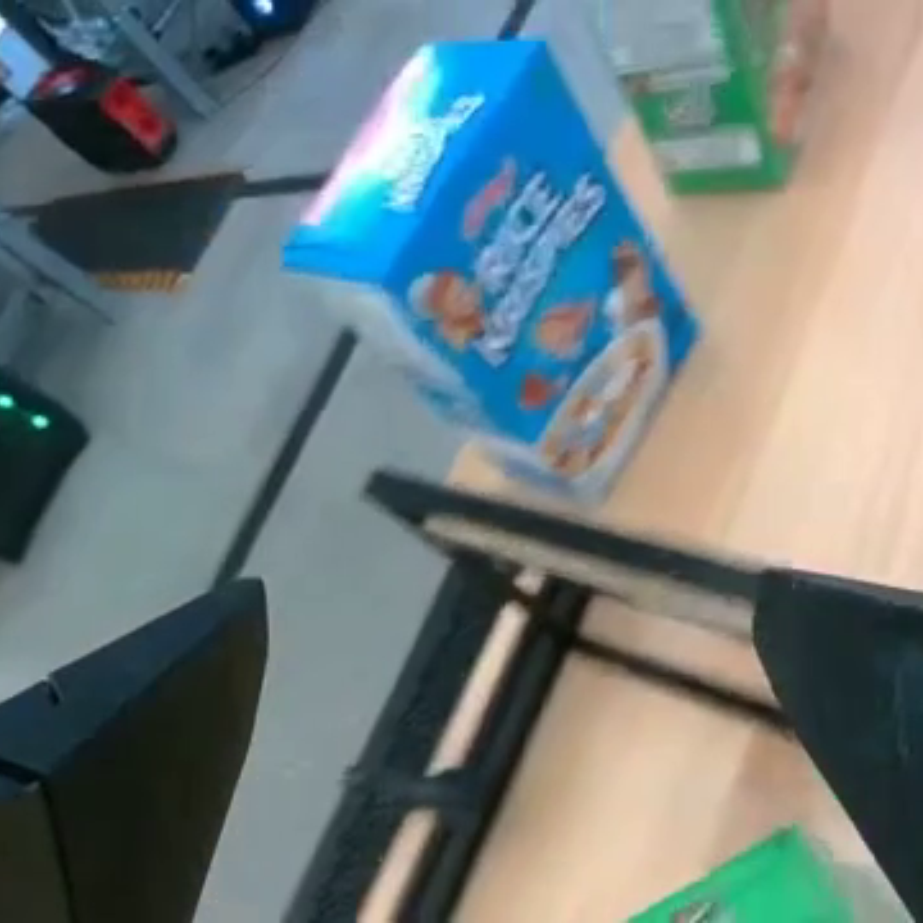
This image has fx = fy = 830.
One statement says the green cereal box at column 711, row 55 is right of the image centre; another says it is left. Which should be rejected, the first or the second?
(A) the first
(B) the second
(B)
Does dragging the green cereal box at column 711, row 55 rightward take it away from the middle of the image?
(A) no
(B) yes
(B)
